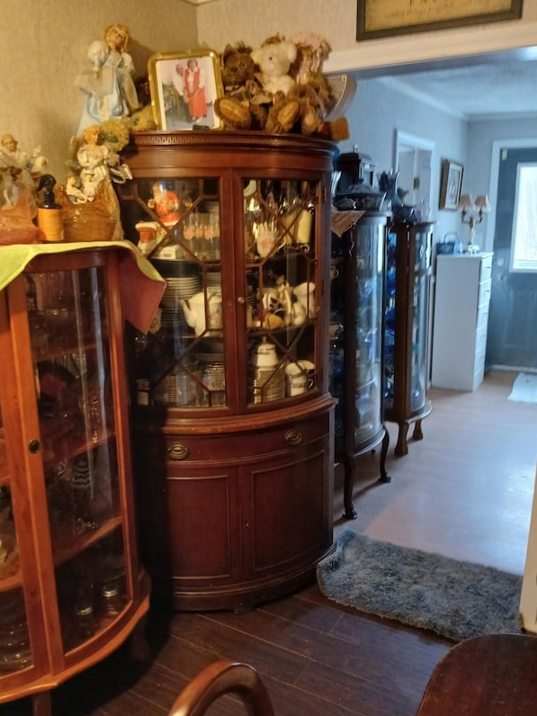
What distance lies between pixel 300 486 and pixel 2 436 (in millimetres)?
1162

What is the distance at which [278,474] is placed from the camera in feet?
7.50

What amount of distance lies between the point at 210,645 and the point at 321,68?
2.06 m

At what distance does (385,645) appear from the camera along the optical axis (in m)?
2.15

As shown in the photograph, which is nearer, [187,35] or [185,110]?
[185,110]

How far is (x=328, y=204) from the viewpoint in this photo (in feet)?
7.52

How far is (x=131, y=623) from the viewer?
1.94 metres

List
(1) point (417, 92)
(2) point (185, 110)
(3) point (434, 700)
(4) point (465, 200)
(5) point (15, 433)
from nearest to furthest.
1. (3) point (434, 700)
2. (5) point (15, 433)
3. (2) point (185, 110)
4. (1) point (417, 92)
5. (4) point (465, 200)

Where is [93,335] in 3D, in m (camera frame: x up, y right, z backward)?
(0.07, -0.52, -1.81)

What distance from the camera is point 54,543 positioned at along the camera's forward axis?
69.1 inches

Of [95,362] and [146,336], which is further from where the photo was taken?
[146,336]

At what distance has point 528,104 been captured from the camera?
17.2 ft

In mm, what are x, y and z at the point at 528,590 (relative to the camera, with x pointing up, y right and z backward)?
(-831, 929, -2187)

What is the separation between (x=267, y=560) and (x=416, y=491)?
1.29 metres

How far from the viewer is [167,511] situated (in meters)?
2.24

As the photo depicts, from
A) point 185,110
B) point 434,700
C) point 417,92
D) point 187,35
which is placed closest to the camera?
point 434,700

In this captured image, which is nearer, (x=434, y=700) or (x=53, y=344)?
(x=434, y=700)

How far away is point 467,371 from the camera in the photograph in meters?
5.21

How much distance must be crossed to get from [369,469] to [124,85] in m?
2.50

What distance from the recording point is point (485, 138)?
19.2 ft

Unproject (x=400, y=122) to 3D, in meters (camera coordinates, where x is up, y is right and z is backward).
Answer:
(1.67, 0.94, -4.33)

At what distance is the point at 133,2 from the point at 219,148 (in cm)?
75

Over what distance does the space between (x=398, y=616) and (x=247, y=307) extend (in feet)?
4.17
